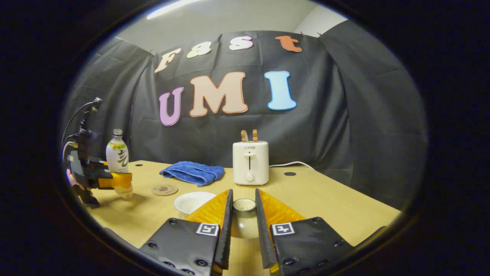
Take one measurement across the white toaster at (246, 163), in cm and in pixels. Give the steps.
Real size ~ 12.8 cm
Edges: (232, 163), (268, 163)
Apparent size = 268 - 232 = 36 px
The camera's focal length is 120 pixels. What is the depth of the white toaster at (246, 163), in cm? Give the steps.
Depth = focal length * real size / apparent size = 120 * 12.8 / 36 = 42.7 cm
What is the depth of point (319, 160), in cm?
61.6
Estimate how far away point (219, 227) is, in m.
0.063
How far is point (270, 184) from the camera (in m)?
0.428
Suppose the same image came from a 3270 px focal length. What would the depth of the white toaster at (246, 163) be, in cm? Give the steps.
Depth = focal length * real size / apparent size = 3270 * 12.8 / 36 = 1162.7 cm
